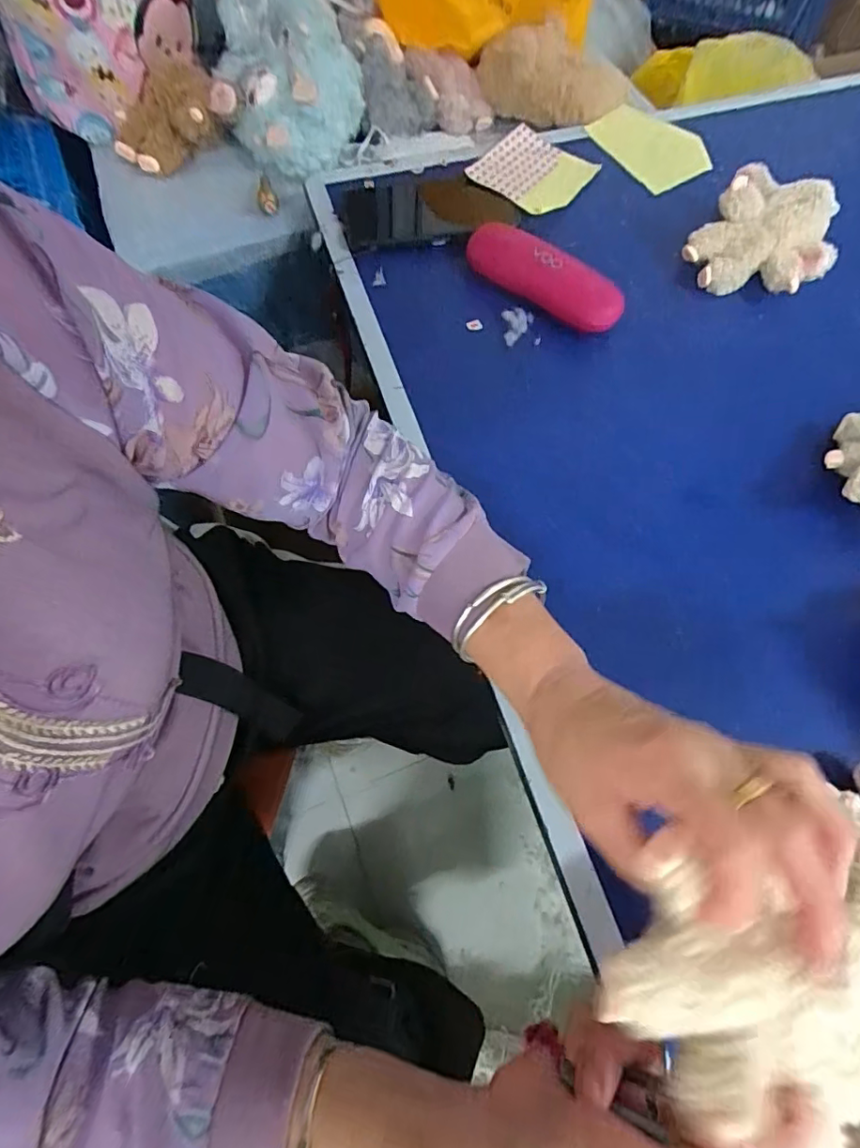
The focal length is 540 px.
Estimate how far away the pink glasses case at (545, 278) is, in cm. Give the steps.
Endpoints: (471, 235), (618, 320)
Real size ≈ 15.2 cm
Size in pixels = √((618 - 471)² + (320 - 235)²) = 170 px
Depth = focal length · real size / size in pixels = 540 · 15.2 / 170 = 48.3 cm
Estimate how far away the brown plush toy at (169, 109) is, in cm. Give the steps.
Endpoints: (199, 65), (144, 173)
Real size ≈ 12.6 cm
Size in pixels = √((199 - 144)² + (173 - 65)²) = 121 px
Depth = focal length · real size / size in pixels = 540 · 12.6 / 121 = 56.2 cm
